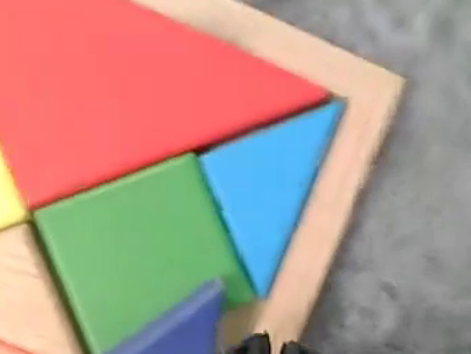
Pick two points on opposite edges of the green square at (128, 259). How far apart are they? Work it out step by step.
Actual size ≈ 3.6 cm
Opposite edges: (61, 285), (222, 225)
Size in pixels = √((222 − 61)² + (285 − 225)²) = 172 px
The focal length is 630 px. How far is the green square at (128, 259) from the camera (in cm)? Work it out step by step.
Distance from the camera = focal length × actual size ÷ size in pixels = 630 × 3.6 ÷ 172 = 13.2 cm
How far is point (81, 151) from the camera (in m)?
0.135
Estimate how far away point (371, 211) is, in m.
0.154
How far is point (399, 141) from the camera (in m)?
0.155
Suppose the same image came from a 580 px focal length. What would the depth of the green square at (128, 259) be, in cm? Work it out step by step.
Distance from the camera = focal length × actual size ÷ size in pixels = 580 × 3.6 ÷ 172 = 12.1 cm
